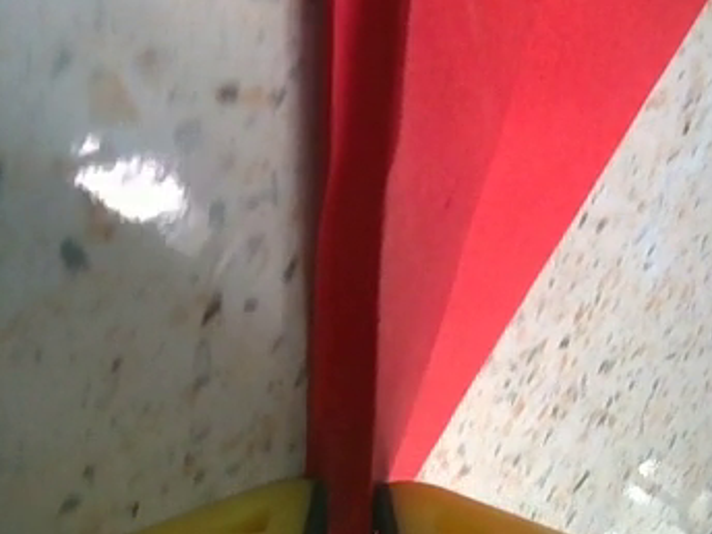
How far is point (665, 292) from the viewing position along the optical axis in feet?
0.508

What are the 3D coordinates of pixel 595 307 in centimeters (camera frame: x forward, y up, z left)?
(13.4, -0.7, -3.9)

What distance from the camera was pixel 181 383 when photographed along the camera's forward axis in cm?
7.3

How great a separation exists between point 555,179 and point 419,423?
0.037m

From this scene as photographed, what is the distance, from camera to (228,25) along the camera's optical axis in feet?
0.201

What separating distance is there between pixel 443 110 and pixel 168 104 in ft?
0.107

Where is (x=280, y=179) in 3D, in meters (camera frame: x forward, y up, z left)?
(0.072, 0.008, 0.007)

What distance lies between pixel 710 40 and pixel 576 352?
0.179ft

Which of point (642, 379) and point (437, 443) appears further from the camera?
point (642, 379)

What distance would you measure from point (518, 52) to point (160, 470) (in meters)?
0.057

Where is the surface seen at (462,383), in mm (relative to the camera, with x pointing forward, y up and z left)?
(110, -16, -14)

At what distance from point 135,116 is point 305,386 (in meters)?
0.038

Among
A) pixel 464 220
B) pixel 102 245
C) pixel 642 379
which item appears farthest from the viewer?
pixel 642 379

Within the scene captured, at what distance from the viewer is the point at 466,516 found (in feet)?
0.264

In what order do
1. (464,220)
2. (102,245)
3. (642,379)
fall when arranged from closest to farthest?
(102,245)
(464,220)
(642,379)

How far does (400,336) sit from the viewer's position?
0.093 m

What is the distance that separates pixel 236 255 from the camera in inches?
2.82

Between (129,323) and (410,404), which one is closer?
(129,323)

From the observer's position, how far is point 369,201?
0.079m

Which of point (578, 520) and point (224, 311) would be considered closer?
point (224, 311)

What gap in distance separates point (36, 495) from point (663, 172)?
10.7 centimetres

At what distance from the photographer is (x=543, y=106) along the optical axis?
0.097 m

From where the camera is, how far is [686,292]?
0.164 metres
